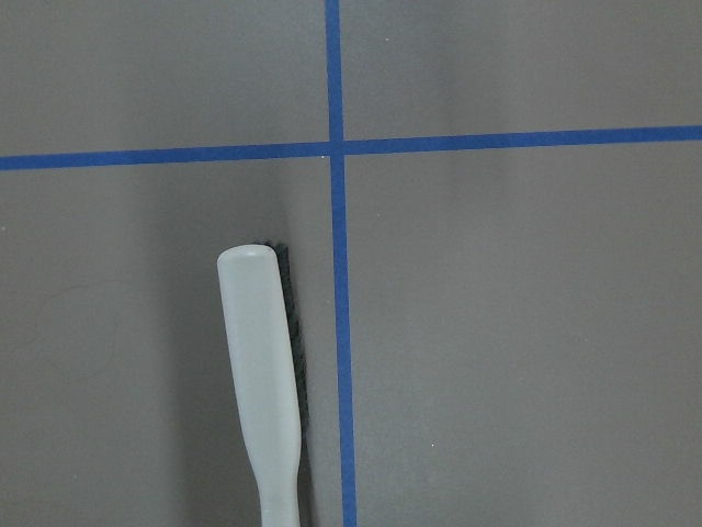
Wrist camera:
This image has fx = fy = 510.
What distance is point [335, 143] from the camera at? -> 358 mm
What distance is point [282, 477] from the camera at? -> 326 mm
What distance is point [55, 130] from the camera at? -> 364 mm
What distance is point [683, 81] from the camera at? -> 346 mm
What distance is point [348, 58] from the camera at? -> 354 mm
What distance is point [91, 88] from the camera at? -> 362 mm
